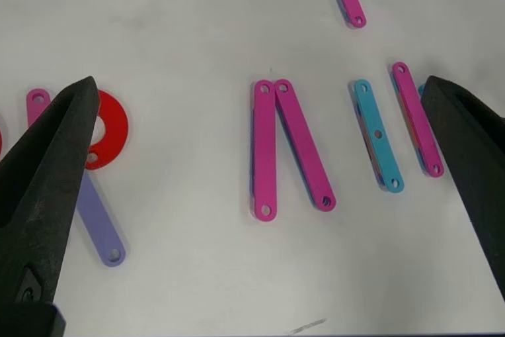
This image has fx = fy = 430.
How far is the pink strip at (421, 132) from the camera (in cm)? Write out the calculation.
Actual size ≈ 12.8 cm
Endpoints: (398, 62), (436, 176)
Size in the image = √((436 − 398)² + (176 − 62)²) = 120 px
Depth = focal length × actual size ÷ size in the image = 430 × 12.8 ÷ 120 = 45.9 cm
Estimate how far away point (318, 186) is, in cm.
38.6
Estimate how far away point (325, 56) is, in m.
0.452
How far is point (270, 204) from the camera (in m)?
0.365
